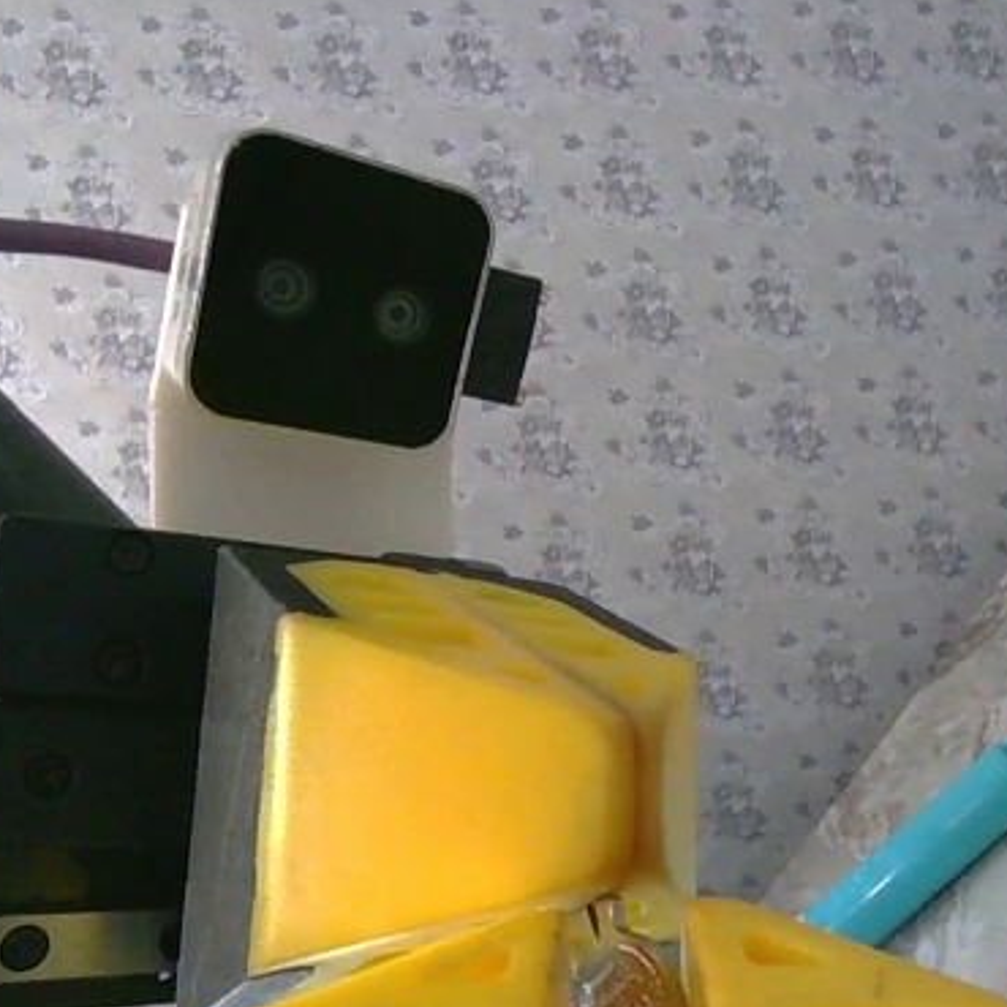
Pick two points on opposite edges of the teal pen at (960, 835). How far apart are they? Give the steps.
Real size: about 3.1 cm
Edge pixels: (932, 803), (979, 856)
Size in pixels = sqrt((979 - 932)^2 + (856 - 803)^2) = 71 px
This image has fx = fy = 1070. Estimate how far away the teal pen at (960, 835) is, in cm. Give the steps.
Depth = focal length * real size / size in pixels = 1070 * 3.1 / 71 = 46.7 cm
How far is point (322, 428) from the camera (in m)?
0.145
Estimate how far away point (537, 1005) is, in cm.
7.3
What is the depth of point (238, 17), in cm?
64.4
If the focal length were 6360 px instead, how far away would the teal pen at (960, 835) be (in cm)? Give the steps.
Depth = focal length * real size / size in pixels = 6360 * 3.1 / 71 = 277.7 cm
